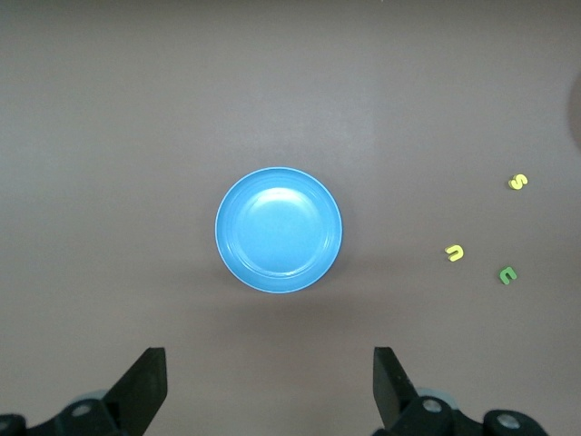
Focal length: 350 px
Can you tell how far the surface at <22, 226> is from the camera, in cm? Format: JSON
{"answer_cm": 57.9}

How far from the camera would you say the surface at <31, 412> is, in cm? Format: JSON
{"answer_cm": 60.7}

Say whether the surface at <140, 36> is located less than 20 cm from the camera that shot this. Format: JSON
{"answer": false}

